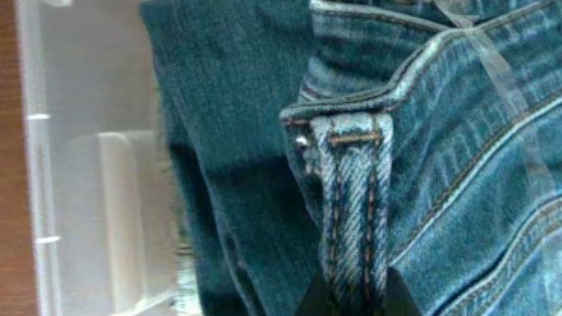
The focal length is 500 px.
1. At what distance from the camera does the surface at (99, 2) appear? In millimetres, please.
Maybe 264 mm.
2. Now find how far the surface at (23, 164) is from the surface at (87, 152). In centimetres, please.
Estimated: 14.6 cm.
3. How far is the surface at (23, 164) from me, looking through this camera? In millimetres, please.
That's 370 mm.
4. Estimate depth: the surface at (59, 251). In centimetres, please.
23.0 cm from the camera.
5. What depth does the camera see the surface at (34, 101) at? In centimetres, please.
Looks like 21.9 cm.
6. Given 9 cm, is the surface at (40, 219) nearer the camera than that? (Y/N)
N.
